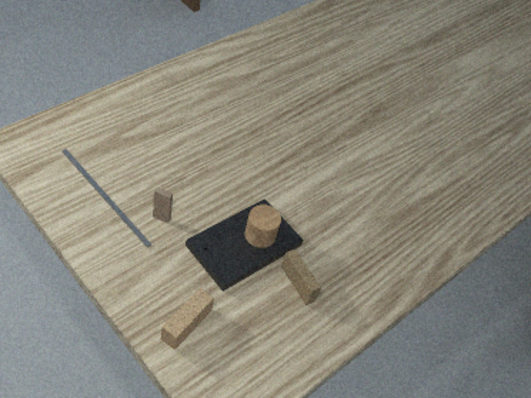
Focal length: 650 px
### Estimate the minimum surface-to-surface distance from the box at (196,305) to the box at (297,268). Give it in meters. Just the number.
0.130

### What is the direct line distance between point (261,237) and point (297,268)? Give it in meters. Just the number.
0.071

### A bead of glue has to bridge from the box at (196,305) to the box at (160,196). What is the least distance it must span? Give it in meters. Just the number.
0.143

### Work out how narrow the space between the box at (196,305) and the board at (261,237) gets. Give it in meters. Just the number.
0.036

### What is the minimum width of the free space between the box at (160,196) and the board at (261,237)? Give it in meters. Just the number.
0.048

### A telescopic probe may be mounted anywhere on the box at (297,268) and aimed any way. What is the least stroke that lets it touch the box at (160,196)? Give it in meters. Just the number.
0.187

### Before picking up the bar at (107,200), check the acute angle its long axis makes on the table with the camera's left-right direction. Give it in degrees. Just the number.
47

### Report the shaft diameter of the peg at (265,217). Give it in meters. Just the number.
0.048

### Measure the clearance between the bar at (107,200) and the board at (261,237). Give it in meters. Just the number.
0.051

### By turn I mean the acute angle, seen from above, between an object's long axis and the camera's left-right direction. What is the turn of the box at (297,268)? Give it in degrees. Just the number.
60

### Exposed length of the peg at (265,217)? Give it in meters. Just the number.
0.045

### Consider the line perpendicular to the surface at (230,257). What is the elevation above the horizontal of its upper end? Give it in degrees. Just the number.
90

